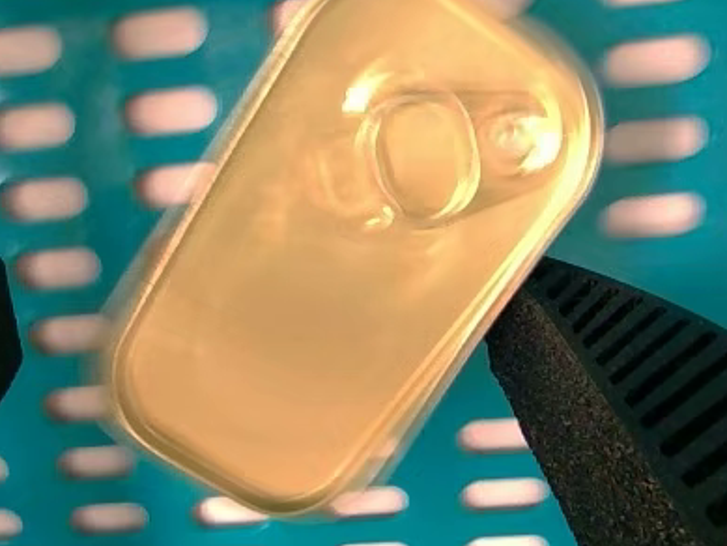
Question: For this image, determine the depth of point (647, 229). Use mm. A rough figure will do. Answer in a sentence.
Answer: Point (647, 229) lies at roughly 179mm from the camera.

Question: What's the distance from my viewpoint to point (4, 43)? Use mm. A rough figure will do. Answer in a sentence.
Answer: Point (4, 43) has a depth from the camera of 164mm.

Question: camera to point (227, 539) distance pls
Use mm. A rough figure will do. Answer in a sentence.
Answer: From the viewpoint of this photo, point (227, 539) is 204mm away.

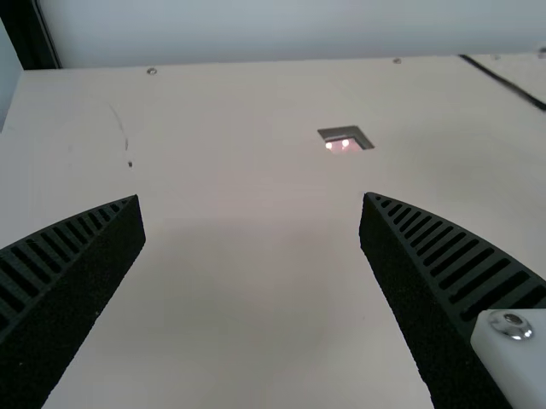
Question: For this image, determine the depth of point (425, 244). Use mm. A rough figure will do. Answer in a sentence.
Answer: Point (425, 244) lies at roughly 93mm from the camera.

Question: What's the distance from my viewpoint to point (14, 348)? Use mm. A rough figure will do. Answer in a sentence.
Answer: Point (14, 348) has a depth from the camera of 69mm.

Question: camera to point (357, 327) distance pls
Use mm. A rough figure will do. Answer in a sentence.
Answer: From the viewpoint of this photo, point (357, 327) is 259mm away.

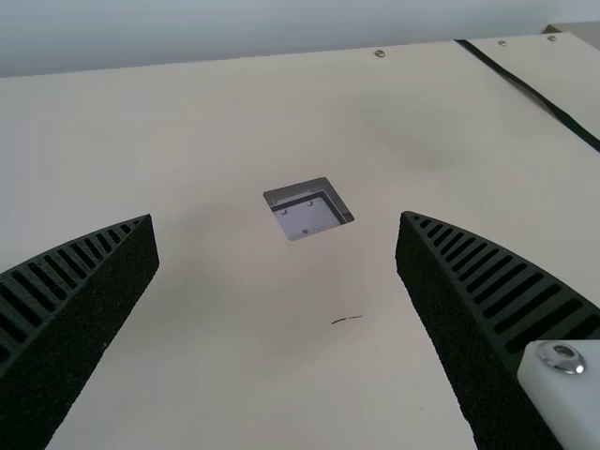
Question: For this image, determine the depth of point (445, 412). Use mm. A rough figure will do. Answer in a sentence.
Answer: Point (445, 412) lies at roughly 223mm from the camera.

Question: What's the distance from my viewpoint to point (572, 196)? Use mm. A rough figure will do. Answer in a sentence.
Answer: Point (572, 196) has a depth from the camera of 380mm.

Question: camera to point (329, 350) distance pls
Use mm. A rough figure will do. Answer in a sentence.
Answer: From the viewpoint of this photo, point (329, 350) is 233mm away.

